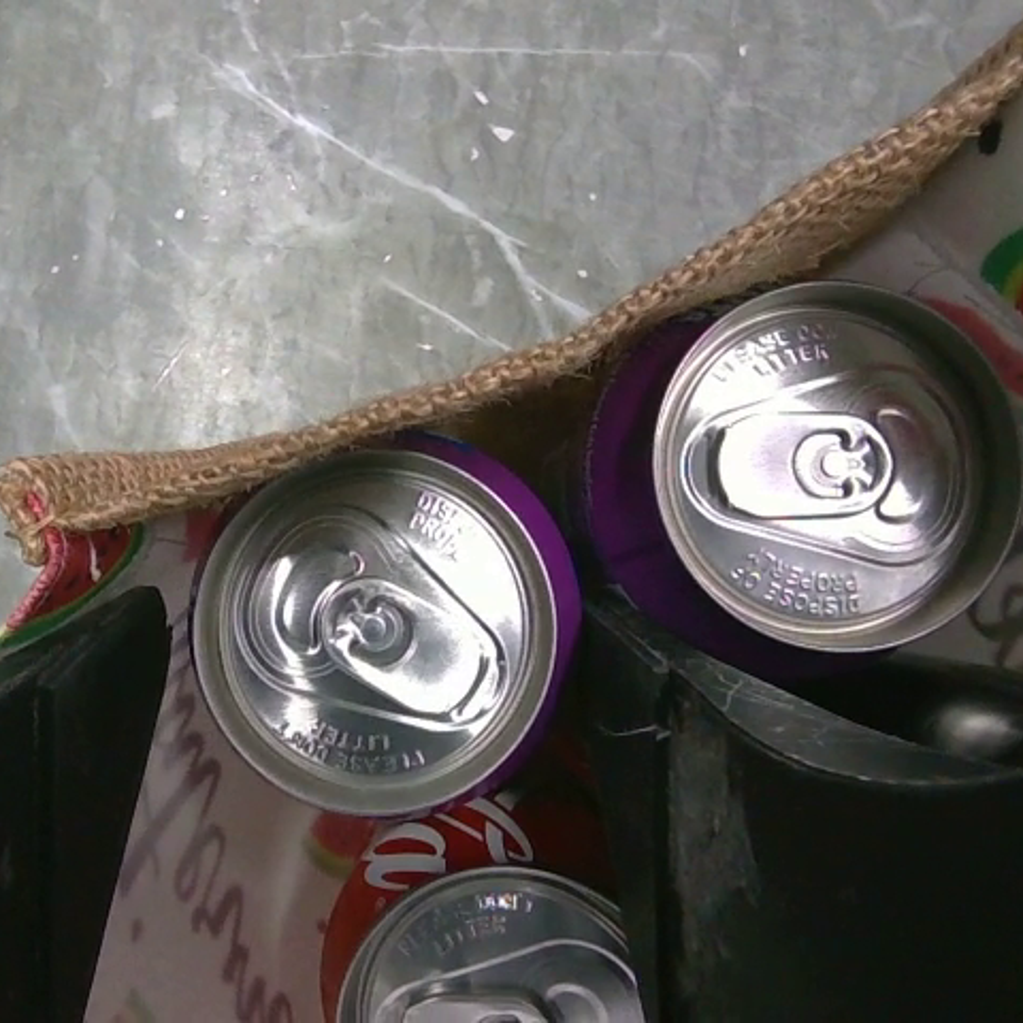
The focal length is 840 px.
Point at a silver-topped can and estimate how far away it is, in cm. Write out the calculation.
Position in the image: (838, 467)
Edge pixels: (779, 290), (897, 643)
Span in pixels = sqrt((897 - 779)^2 + (643 - 290)^2) = 372 px
True span: about 5.3 cm
Depth = focal length * true span / span in pixels = 840 * 5.3 / 372 = 12.0 cm
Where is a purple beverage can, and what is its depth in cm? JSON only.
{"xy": [388, 597], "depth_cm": 13.0}
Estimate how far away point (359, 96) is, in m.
0.255
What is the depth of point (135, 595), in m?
0.131
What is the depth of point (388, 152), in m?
0.253
